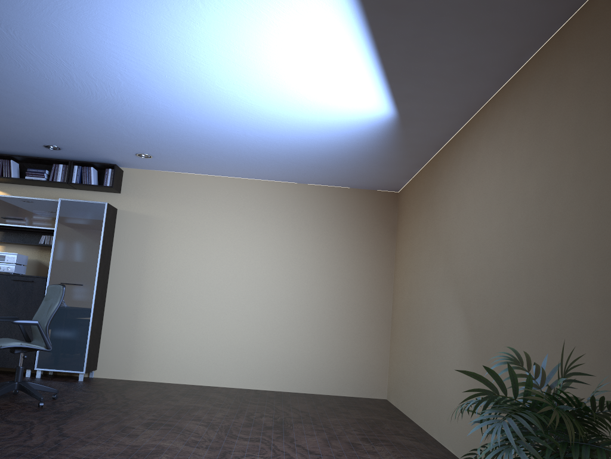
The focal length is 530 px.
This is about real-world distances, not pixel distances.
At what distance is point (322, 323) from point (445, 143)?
3.23 m

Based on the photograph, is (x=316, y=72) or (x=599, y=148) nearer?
(x=599, y=148)

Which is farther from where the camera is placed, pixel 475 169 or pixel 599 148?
pixel 475 169

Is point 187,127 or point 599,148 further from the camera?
point 187,127

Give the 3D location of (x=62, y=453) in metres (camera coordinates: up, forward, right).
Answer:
(-1.48, 3.73, -1.71)

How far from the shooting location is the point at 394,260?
7.81 meters

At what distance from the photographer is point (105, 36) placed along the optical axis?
3941 millimetres

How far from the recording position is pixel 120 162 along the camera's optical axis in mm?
7539

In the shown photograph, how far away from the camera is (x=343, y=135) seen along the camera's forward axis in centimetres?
566

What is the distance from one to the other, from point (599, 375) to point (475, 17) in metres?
2.22

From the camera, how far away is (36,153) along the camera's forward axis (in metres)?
7.39

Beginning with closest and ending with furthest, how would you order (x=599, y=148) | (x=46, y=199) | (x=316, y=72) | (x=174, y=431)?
(x=599, y=148), (x=316, y=72), (x=174, y=431), (x=46, y=199)

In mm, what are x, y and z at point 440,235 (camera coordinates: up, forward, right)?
(81, 5590, 1428)

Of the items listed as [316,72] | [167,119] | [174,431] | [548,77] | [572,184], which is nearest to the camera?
[572,184]

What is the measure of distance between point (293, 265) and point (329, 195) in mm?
1174

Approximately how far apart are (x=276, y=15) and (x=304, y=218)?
449 centimetres

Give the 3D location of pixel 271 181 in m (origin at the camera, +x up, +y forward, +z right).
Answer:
(0.92, 7.87, -0.51)

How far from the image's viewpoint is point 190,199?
778cm

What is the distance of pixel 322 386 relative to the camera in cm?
752

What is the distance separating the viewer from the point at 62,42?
4086 millimetres

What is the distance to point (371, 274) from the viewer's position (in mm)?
7767

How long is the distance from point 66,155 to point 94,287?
1899 mm

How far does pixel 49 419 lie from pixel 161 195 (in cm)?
382
